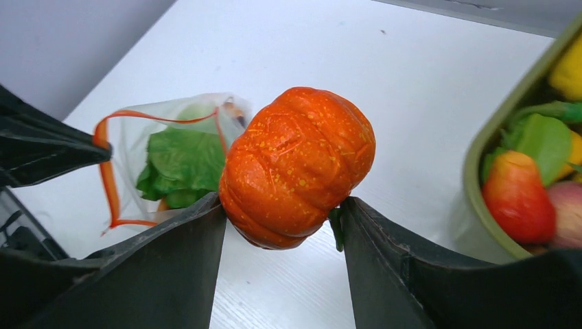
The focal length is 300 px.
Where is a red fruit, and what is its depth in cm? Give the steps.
Position in the image: (516, 198)
Edge pixels: (499, 155), (535, 243)
Size in pixels = sqrt((535 - 499)^2 + (243 - 155)^2) = 95 px
Actual size: about 7.4 cm
Distance from the camera = focal length * actual size / size in pixels = 300 * 7.4 / 95 = 23.4 cm
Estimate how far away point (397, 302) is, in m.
0.075
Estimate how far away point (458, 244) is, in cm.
35.7
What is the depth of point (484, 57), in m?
0.469
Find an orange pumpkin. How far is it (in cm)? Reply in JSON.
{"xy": [300, 157], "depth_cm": 11.5}
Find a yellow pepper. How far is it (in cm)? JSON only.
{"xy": [564, 80], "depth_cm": 28.7}
